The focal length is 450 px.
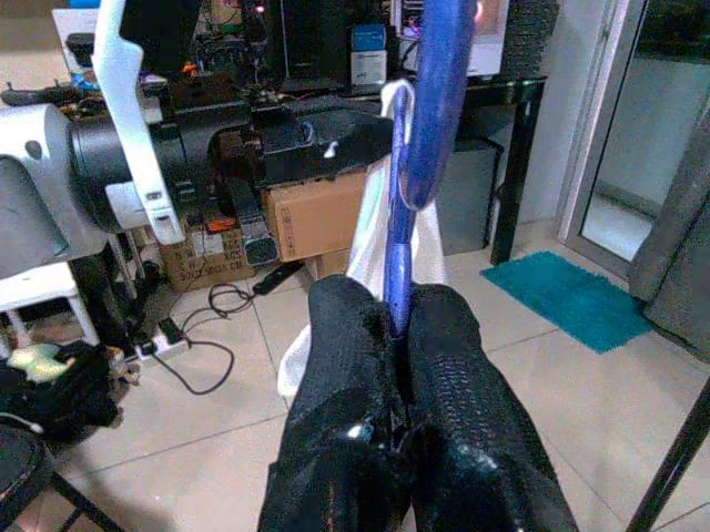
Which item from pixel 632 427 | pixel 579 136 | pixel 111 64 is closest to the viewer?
pixel 111 64

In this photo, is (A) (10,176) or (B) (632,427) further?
(B) (632,427)

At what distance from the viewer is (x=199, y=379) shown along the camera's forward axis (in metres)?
1.19

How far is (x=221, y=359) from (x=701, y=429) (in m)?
1.07

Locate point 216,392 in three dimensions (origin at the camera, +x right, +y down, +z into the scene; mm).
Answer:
(-356, 349, 1148)

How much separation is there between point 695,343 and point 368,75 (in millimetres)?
1110

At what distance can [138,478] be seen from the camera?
3.178ft

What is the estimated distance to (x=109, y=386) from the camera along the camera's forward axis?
1.15 meters

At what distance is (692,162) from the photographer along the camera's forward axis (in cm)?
104.8

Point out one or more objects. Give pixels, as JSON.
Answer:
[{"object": "purple hanger", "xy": [418, 122]}]

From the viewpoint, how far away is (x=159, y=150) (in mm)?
163

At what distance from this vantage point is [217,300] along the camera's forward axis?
1.49 meters

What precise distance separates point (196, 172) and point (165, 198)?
0.050ft

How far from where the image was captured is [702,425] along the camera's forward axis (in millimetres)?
518

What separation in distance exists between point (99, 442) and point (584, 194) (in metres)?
1.66

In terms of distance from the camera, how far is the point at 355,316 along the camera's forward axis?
0.253 ft

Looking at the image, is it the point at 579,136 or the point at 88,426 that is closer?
the point at 88,426

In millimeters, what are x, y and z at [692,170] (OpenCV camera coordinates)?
(802, -208, 1049)
